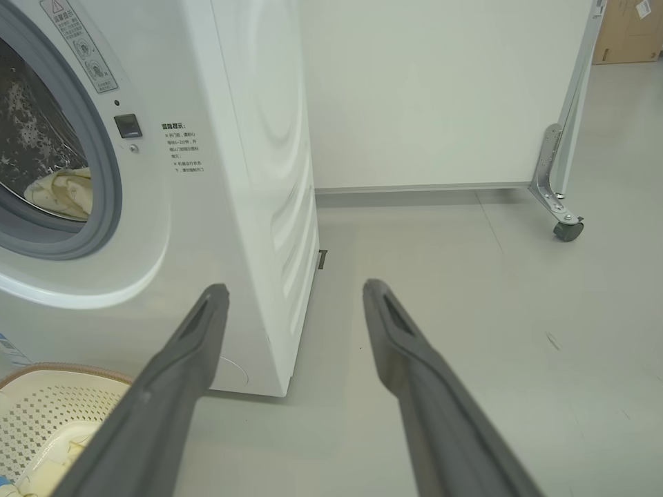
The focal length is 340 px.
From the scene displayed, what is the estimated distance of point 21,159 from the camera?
0.466 meters

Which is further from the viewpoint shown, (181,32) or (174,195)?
(174,195)

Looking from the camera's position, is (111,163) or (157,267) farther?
(157,267)

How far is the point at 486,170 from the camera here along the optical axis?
0.973 m

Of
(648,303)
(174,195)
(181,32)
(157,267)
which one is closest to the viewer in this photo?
(181,32)

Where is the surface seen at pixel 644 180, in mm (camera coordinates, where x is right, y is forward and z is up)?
(926, 1079, 202)

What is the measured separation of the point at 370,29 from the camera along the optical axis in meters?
0.779

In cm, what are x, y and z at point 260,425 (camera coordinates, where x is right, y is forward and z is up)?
(-11.5, 55.1, -28.9)

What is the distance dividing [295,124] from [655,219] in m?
0.954

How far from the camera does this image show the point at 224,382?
1.804 feet

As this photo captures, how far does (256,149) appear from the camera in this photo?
387 millimetres

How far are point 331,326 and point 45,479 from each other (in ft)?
1.694

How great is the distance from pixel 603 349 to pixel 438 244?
39.3 cm

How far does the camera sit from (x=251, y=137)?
0.372 m

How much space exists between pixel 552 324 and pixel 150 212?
2.364ft

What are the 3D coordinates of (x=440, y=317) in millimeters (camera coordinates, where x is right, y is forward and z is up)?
(219, 718, -139)

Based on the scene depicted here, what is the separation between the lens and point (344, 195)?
1.154 metres

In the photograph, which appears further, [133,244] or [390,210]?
[390,210]

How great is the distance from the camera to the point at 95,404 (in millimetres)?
522

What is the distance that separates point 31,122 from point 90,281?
0.866 feet

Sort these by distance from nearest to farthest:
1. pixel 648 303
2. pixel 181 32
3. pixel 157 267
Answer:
pixel 181 32, pixel 157 267, pixel 648 303

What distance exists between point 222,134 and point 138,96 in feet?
0.266

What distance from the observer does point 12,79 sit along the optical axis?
0.452m
